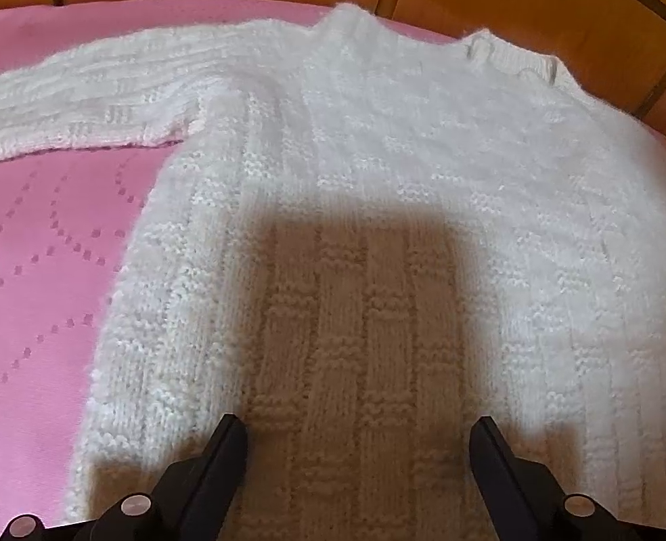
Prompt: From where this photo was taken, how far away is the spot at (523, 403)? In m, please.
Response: 0.123 m.

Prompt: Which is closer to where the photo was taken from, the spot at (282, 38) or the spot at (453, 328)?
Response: The spot at (453, 328).

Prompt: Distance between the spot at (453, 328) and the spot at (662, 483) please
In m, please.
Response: 0.111 m.

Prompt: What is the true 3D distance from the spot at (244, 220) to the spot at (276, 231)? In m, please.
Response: 0.012 m.

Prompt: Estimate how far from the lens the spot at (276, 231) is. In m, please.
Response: 0.149 m.

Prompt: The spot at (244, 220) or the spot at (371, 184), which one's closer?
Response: The spot at (244, 220).

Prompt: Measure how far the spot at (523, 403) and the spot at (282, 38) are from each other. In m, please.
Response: 0.256 m.

